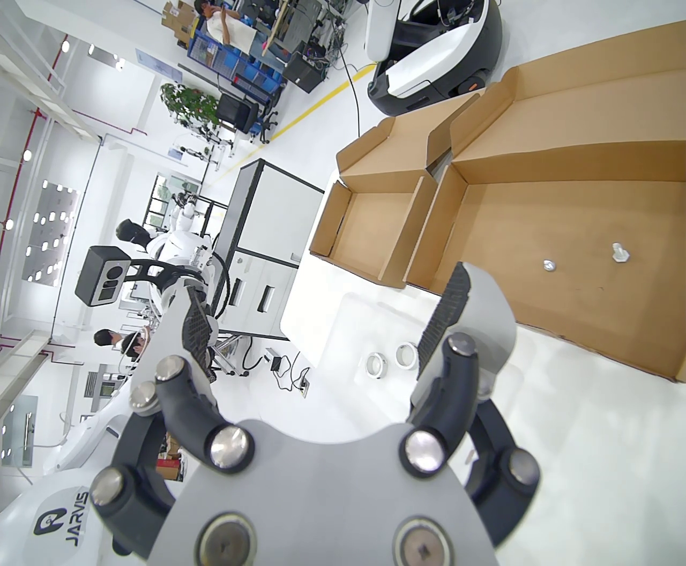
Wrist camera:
What's the camera depth reading for the point at (296,340)? Roughly is fine. Tell me briefly.
Somewhere near 80cm.

What's the camera depth reading for the point at (441,134)? Roughly is fine. Tell me briefly.
Somewhere near 45cm.

What's the camera depth reading for the point at (353,59)? Roughly is fine. Tell me briefly.
Somewhere near 256cm.

